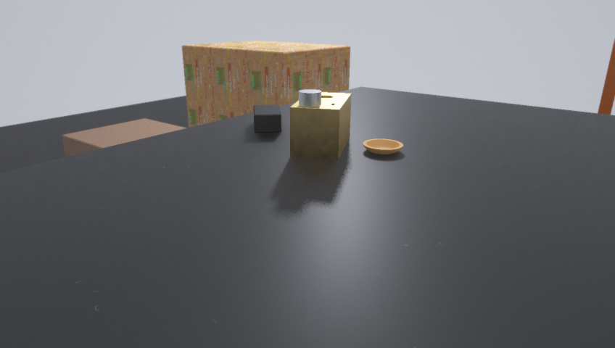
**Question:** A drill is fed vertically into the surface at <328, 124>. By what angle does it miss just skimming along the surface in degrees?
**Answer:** 0 deg

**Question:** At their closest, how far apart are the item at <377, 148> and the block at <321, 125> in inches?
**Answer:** 1.0 inches

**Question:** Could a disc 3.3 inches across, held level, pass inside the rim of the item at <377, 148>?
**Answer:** Nope

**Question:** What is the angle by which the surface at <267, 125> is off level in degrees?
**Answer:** 90 deg

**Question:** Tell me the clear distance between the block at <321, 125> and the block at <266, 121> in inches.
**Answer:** 1.7 inches

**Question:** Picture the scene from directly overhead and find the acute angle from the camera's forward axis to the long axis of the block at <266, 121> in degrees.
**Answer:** 7 deg

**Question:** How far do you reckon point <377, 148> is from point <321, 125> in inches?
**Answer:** 3.2 inches

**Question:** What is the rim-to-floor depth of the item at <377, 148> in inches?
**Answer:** 0.3 inches

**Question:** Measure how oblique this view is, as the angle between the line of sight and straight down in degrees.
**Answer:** 70 deg

